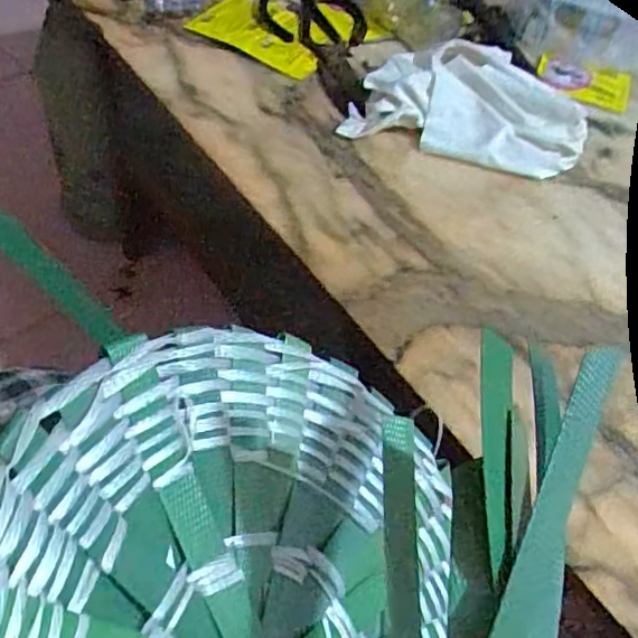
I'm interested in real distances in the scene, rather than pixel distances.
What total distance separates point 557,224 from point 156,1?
448mm

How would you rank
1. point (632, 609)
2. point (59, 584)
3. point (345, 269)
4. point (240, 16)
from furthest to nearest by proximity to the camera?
point (240, 16) > point (345, 269) > point (632, 609) > point (59, 584)

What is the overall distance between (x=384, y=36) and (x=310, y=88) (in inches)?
5.11

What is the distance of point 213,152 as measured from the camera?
0.550 meters

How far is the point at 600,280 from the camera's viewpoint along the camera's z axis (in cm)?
49.3

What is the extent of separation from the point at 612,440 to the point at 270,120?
1.204 feet

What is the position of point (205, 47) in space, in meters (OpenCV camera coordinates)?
(-0.105, -0.250, 0.628)

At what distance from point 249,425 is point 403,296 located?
0.726ft

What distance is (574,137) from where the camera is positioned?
22.11 inches

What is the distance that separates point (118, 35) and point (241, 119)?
6.48 inches

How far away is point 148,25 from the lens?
63.7cm

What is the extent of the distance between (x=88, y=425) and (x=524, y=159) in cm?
44.5

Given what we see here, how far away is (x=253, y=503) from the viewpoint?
0.845ft

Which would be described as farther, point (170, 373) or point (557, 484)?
point (170, 373)

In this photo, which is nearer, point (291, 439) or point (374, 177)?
point (291, 439)

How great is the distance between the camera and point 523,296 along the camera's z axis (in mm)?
472

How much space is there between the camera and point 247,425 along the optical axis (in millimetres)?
263

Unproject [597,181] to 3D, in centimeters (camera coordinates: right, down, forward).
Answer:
(23.1, -11.4, 56.8)

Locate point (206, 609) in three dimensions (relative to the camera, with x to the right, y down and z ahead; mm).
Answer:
(-39, 100, 234)

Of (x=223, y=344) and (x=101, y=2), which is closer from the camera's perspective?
(x=223, y=344)

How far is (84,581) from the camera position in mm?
204

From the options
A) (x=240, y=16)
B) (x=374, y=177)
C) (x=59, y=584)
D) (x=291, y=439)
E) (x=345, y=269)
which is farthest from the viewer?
(x=240, y=16)

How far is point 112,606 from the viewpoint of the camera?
0.689 ft
